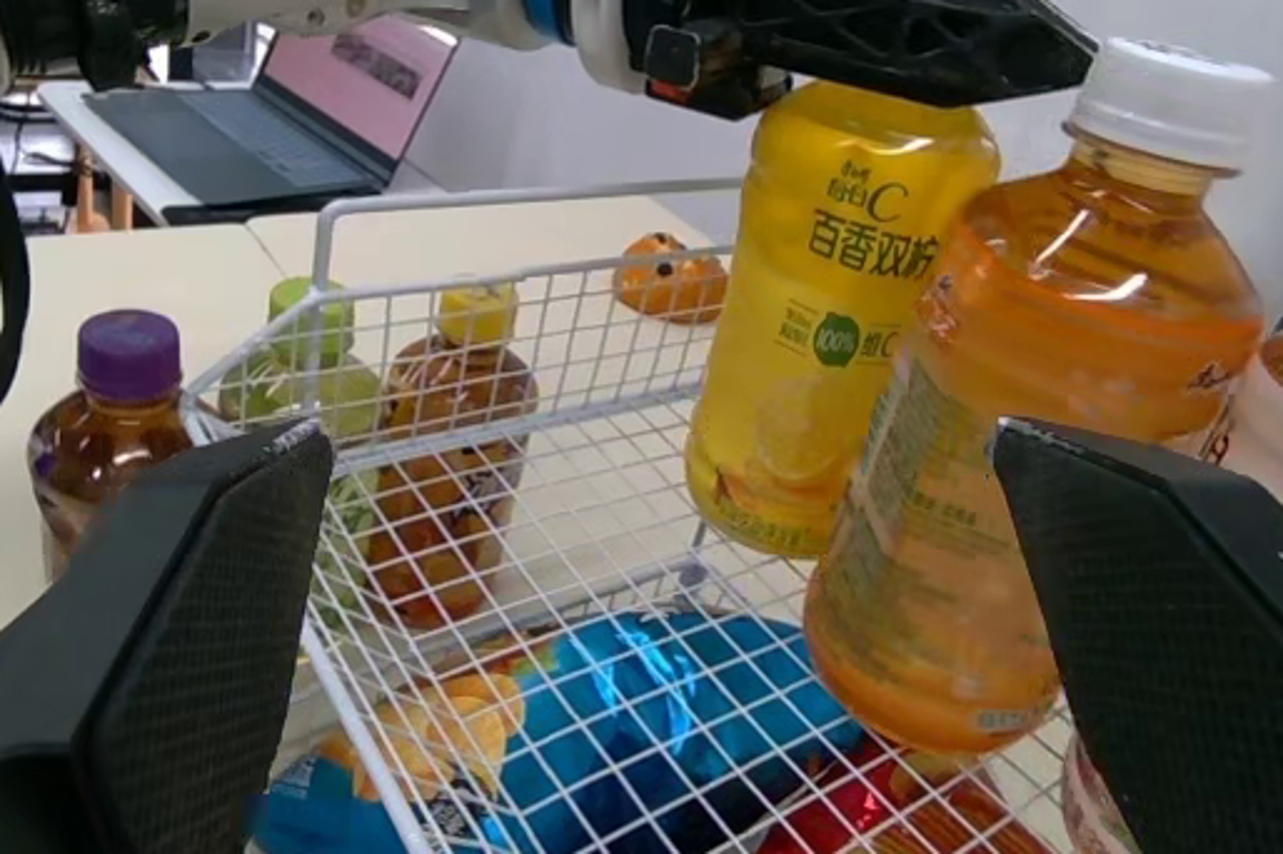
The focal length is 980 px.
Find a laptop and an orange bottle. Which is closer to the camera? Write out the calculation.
Laptop: pixel (325, 123), depth ≈ 119.9 cm
Orange bottle: pixel (1092, 303), depth ≈ 15.9 cm
Comparison: 15.9 < 119.9
Closer: orange bottle
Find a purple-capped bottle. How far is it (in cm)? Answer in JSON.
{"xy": [108, 430], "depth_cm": 30.4}
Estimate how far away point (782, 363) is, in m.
0.244
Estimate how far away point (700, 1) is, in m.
0.228
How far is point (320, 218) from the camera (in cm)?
23.3
